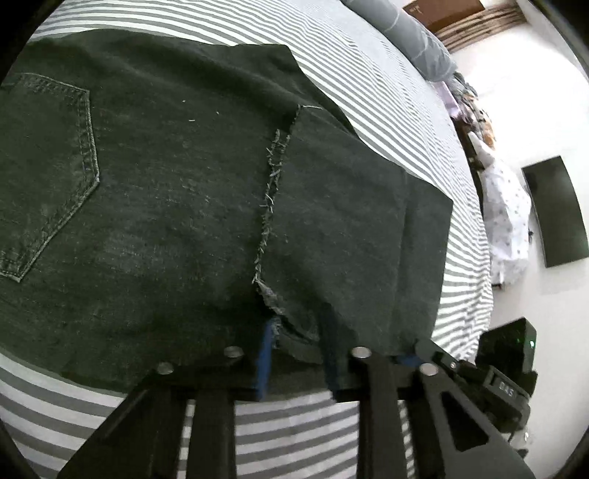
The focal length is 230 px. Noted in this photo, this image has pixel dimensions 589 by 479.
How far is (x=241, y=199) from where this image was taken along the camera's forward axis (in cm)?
11.8

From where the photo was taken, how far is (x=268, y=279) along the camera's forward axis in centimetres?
11.7

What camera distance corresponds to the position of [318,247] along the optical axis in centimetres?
13.0

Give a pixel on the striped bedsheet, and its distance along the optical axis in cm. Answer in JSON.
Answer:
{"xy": [295, 424], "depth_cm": 11.6}

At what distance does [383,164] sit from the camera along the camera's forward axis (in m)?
0.172

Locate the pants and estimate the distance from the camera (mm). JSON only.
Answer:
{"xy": [166, 192], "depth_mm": 95}

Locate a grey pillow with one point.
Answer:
(412, 41)

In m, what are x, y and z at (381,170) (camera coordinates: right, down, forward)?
(0.069, -0.064, 0.169)

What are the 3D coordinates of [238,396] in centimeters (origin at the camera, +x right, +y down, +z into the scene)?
(-1.7, 4.4, 5.6)

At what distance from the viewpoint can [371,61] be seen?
1.022ft

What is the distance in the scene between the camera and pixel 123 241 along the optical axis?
81mm

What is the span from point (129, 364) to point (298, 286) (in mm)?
97

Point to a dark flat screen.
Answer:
(556,210)

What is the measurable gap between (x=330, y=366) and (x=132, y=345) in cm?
8.5

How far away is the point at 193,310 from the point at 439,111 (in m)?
1.018

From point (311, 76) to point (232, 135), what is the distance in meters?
0.137

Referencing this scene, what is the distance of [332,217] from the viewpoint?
0.453 ft

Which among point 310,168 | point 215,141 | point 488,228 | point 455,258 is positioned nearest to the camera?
point 215,141

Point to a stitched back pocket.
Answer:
[48,173]

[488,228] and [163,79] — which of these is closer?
[163,79]

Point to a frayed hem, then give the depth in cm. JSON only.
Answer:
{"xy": [271, 177], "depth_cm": 12.8}

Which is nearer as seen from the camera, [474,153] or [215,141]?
[215,141]

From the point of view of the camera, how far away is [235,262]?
0.365 ft
